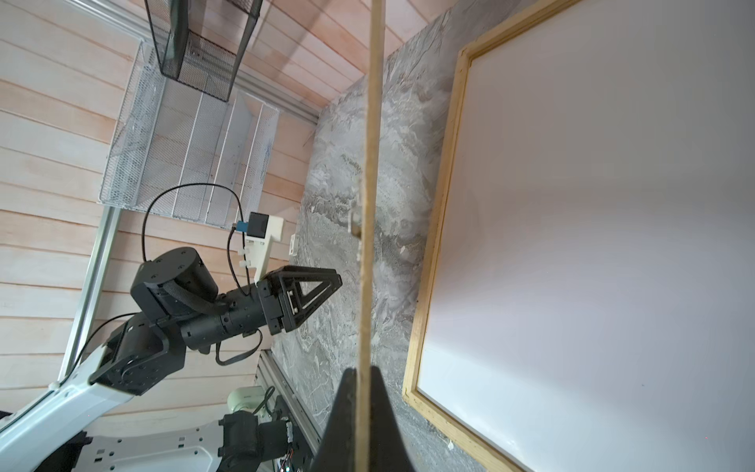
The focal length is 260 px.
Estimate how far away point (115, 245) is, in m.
0.64
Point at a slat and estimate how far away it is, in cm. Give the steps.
Position in the image: (77, 82)
Edge pixels: (52, 96), (63, 65)
Size in the image = sqrt((63 - 52)**2 + (96 - 65)**2) = 33 px
Actual size ~ 6.9 cm
Distance from the camera = focal length * actual size / size in the image = 260 * 6.9 / 33 = 54.4 cm
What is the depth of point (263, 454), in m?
0.50
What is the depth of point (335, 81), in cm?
68.9
